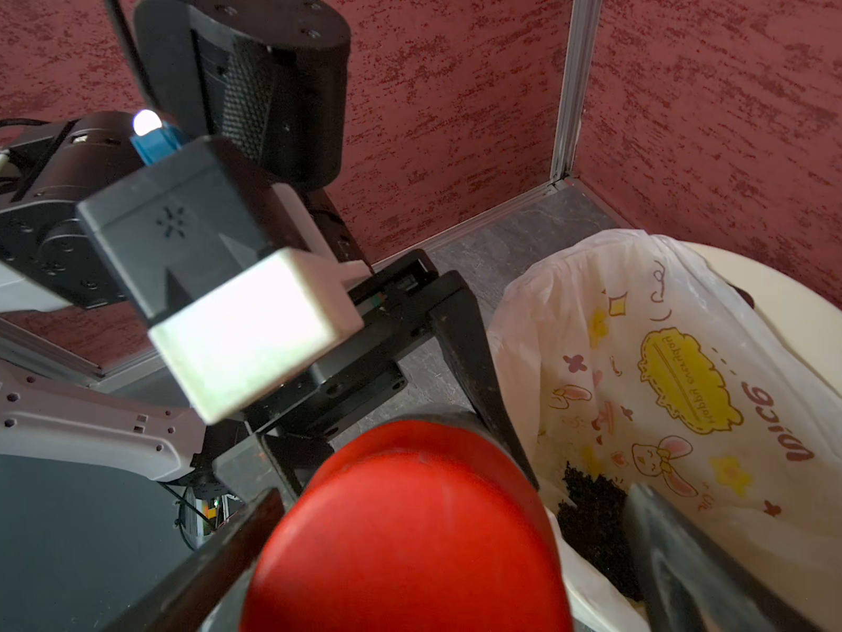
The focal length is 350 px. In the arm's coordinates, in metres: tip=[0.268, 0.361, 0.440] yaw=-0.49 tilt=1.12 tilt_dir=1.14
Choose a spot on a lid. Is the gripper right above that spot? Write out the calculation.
Lid: pixel (406, 535)
Going straight down, the gripper lands at: (454, 511)
Gap right in the image ≈ -0.005 m
Gap up in the image ≈ -0.010 m
Image right, in the arm's axes = (cos(yaw), sin(yaw)) = (cos(-0.49), sin(-0.49)) = (0.882, -0.471)
Image up, in the arm's axes = (-sin(yaw), cos(yaw)) = (0.471, 0.882)
Move = gap right × image right + gap up × image up = -0.005 × (0.882, -0.471) + (-0.010) × (0.471, 0.882) = (-0.009, -0.006) m
Target = tip + move = (0.268, 0.361) + (-0.009, -0.006) = (0.259, 0.355) m
Distance to move = √((-0.009)² + (-0.006)²) = 0.011 m
Lined up (within 0.02 m)? 0.011 < 0.02, so yes
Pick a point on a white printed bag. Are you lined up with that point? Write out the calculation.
White printed bag: pixel (664, 356)
Going straight down, the gripper lands at: (454, 511)
Gap right in the image ≈ 0.173 m
Gap up in the image ≈ 0.150 m
Image right, in the arm's axes = (cos(yaw), sin(yaw)) = (cos(-0.49), sin(-0.49)) = (0.882, -0.471)
Image up, in the arm's axes = (-sin(yaw), cos(yaw)) = (0.471, 0.882)
Move = gap right × image right + gap up × image up = 0.173 × (0.882, -0.471) + 0.150 × (0.471, 0.882) = (0.223, 0.051) m
Target = tip + move = (0.268, 0.361) + (0.223, 0.051) = (0.491, 0.412) m
Distance to move = √(0.223² + 0.051²) = 0.229 m
Lined up (within 0.02 m)? 0.229 ≥ 0.02, so no
